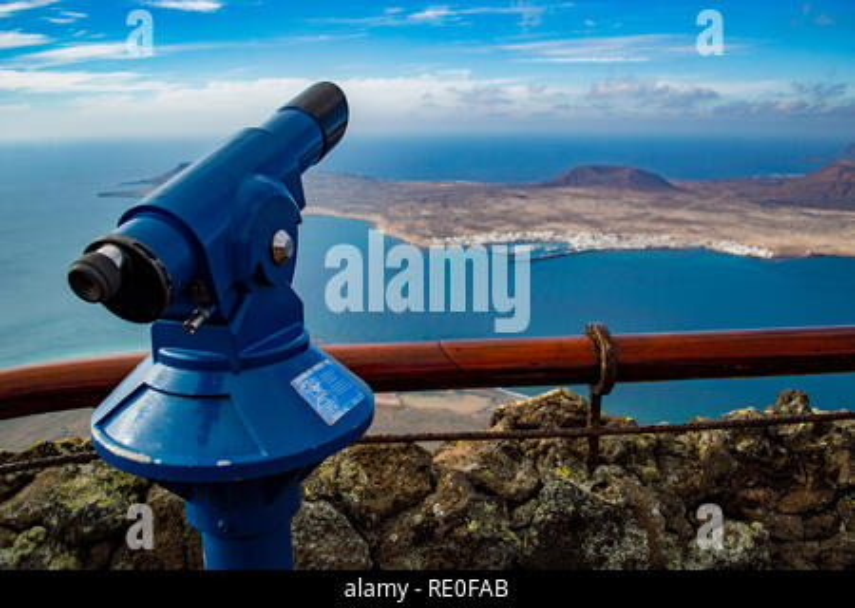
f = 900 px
Measure how far the blue coin-operated telescope @ column 228, row 339 and the wire tied to railing @ column 599, row 386 are from each other.
A straight line from the blue coin-operated telescope @ column 228, row 339 to the wire tied to railing @ column 599, row 386 would be 2.7 ft long.

Edge to edge, how wide is the blue coin-operated telescope @ column 228, row 339?
From the image, the width of the blue coin-operated telescope @ column 228, row 339 is estimated at 1.4 ft.

Does the telescope lens barrel @ column 323, row 111 fit in 0.2 ft of space side to side? Write 1 for yes and 0 for no.
0

